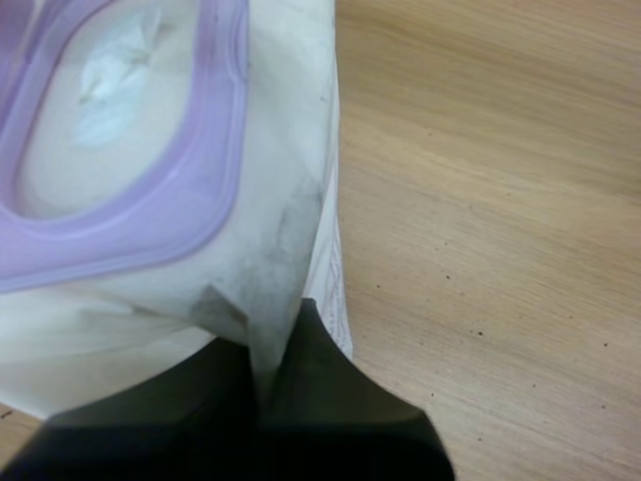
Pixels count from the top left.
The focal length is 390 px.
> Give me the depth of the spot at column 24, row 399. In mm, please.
142 mm
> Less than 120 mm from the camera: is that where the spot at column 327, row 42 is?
No
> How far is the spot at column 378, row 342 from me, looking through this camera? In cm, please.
15.2 cm
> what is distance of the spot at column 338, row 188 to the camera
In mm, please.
176 mm
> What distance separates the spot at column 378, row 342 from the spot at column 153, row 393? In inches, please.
3.9 in
